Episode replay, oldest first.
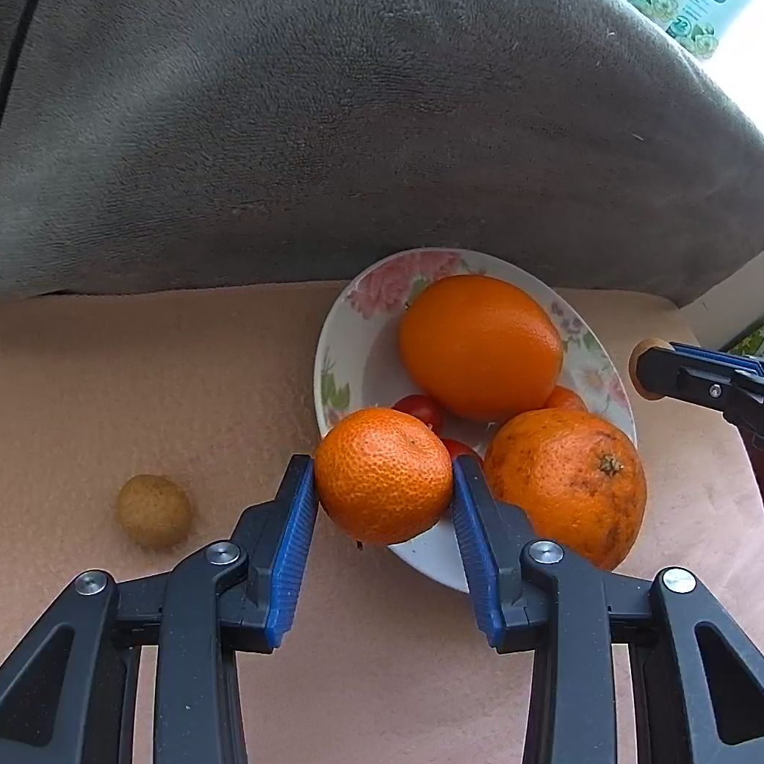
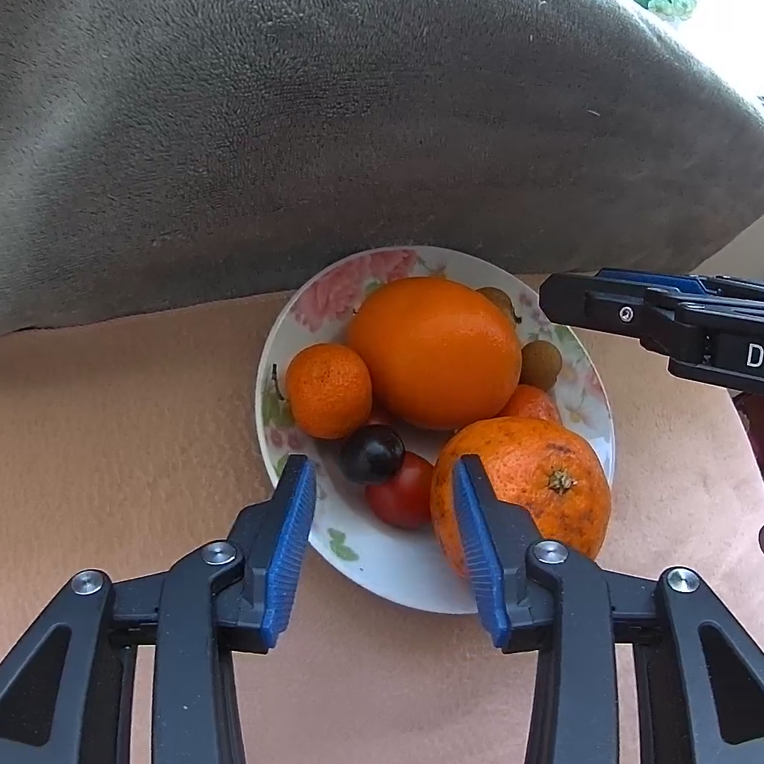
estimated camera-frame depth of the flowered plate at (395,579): 15.3 centimeters.
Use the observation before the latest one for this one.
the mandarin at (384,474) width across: 3.5 centimeters.
